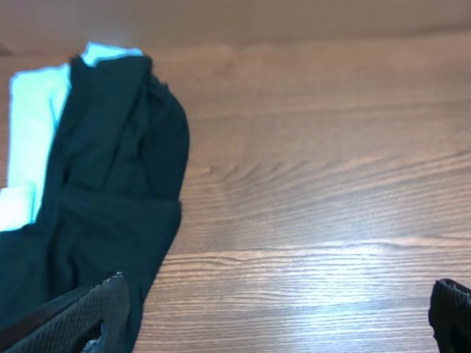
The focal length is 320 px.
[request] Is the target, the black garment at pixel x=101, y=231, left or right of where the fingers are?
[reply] Left
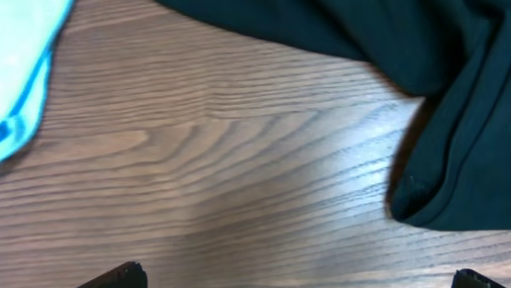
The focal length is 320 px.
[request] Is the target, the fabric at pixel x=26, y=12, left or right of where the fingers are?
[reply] Left
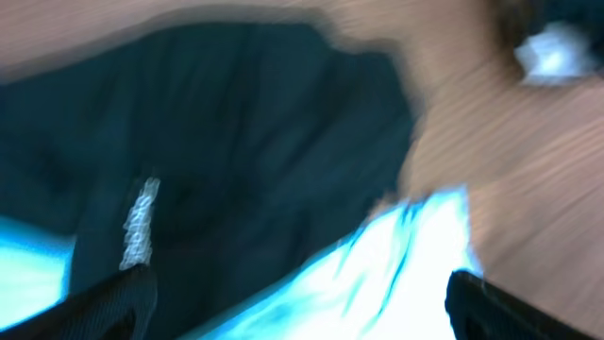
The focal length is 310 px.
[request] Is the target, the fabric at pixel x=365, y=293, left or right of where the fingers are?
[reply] Right
